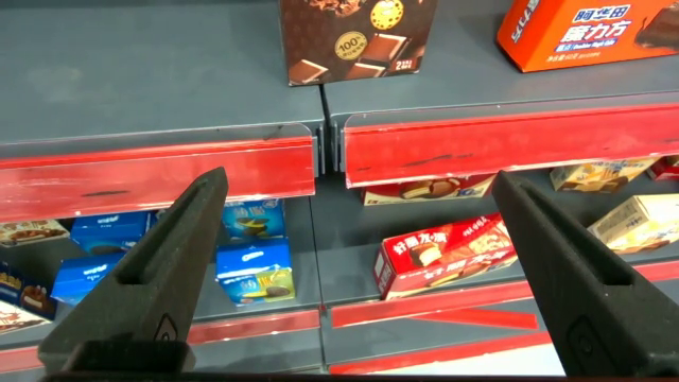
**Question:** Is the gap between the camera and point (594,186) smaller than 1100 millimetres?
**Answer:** Yes.

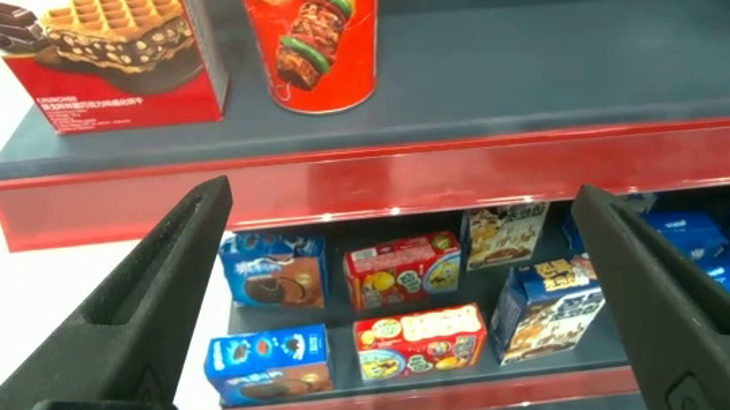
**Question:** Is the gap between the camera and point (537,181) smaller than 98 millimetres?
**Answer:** No.

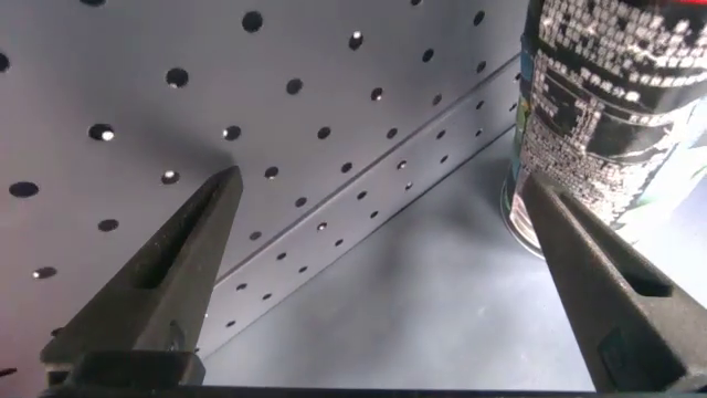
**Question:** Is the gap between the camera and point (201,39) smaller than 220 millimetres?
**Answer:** Yes.

